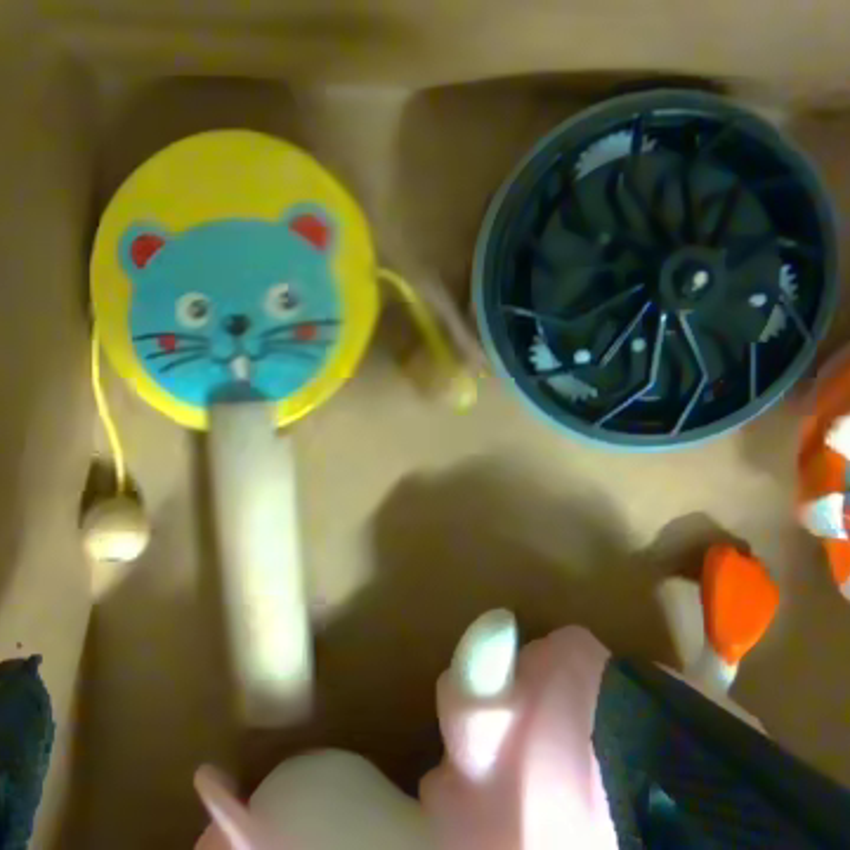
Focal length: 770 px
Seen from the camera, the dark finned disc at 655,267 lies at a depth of 0.11 meters.
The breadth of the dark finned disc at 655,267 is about 0.05 meters.
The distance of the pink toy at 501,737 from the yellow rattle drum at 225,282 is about 0.09 meters.
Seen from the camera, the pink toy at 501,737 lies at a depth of 0.13 meters.
